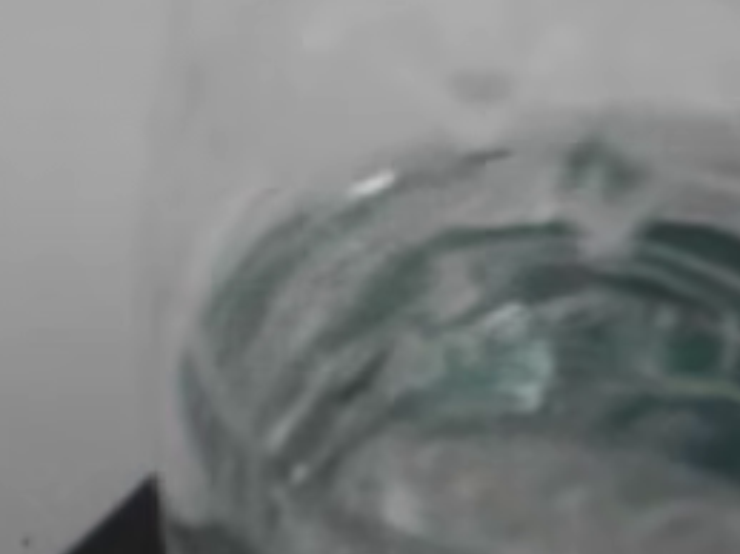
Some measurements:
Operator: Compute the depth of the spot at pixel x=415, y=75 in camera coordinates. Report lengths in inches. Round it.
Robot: That's 11 inches.
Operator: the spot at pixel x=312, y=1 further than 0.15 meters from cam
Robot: Yes.
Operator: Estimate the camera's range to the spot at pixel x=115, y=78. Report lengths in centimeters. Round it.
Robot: 30 centimeters, roughly.
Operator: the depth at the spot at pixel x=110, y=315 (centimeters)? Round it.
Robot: Looks like 24 centimeters.
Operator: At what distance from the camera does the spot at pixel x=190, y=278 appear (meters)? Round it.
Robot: Approximately 0.24 meters.
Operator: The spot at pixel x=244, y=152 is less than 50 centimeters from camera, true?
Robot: Yes.
